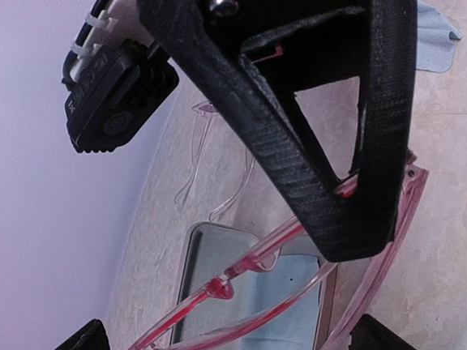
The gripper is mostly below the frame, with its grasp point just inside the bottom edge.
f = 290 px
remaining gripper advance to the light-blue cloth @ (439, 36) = 13 cm
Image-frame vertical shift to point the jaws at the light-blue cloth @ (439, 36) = up
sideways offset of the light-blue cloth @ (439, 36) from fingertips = 17 cm right
